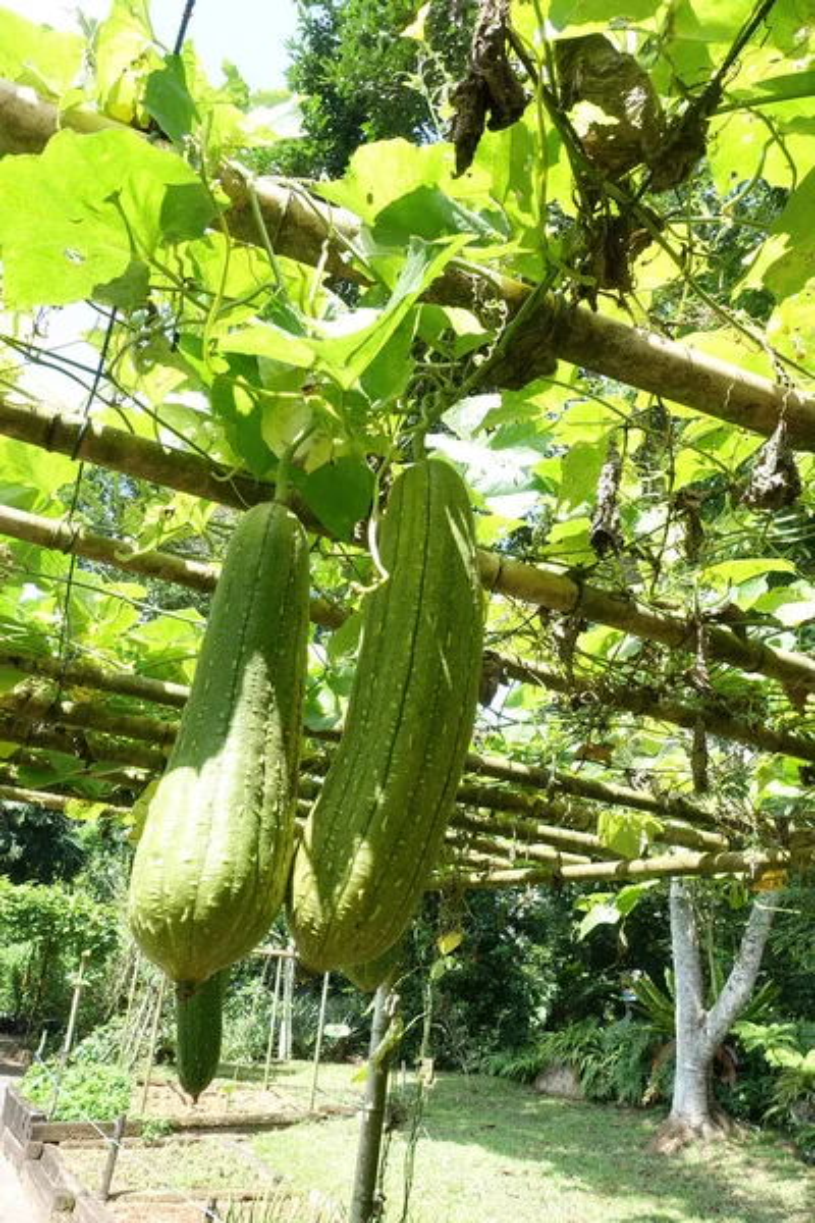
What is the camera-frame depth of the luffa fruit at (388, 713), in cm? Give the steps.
Opposite edges: (453, 469), (324, 972)
Actual size across the line of sight ≈ 39.9 cm
Size in the image = √((453 - 324)² + (972 - 469)²) = 519 px
Focal length ≈ 1090 px
Distance = focal length · actual size / size in the image = 1090 · 39.9 / 519 = 83.8 cm
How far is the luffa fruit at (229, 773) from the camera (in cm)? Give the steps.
Opposite edges: (284, 505), (186, 985)
Actual size across the line of sight ≈ 36.0 cm
Size in the image = √((284 - 186)² + (985 - 505)²) = 490 px
Distance = focal length · actual size / size in the image = 1090 · 36.0 / 490 = 80.1 cm
